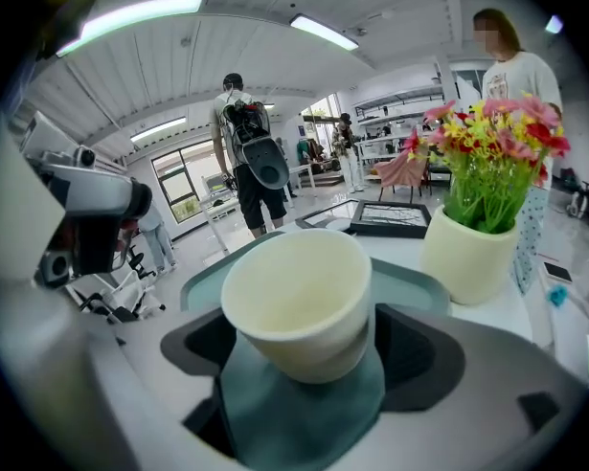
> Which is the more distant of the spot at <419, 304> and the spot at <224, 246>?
the spot at <224, 246>
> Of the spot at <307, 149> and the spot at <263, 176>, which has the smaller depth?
the spot at <263, 176>
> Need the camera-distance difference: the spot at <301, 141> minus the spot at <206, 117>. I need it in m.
around 2.05 meters
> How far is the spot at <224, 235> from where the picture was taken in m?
around 2.61 meters
